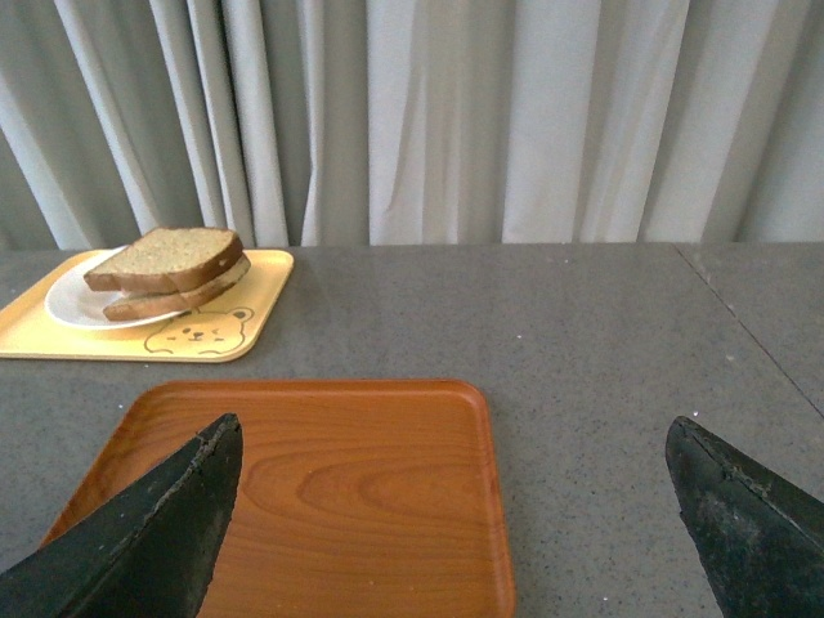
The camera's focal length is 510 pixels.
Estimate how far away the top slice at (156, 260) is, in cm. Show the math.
Real span ≈ 14.7 cm
Endpoints: (106, 260), (237, 260)
Span in pixels = 237 − 106 = 131 px
Distance from the camera = focal length × real span / span in pixels = 510 × 14.7 / 131 = 57.2 cm
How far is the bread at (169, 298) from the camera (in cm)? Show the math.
Real span ≈ 15.0 cm
Endpoints: (110, 320), (247, 271)
Span in pixels = √((247 − 110)² + (320 − 271)²) = 145 px
Distance from the camera = focal length × real span / span in pixels = 510 × 15.0 / 145 = 52.8 cm
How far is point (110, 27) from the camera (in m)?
0.584
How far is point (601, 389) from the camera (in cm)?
46.5
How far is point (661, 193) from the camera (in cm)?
66.3
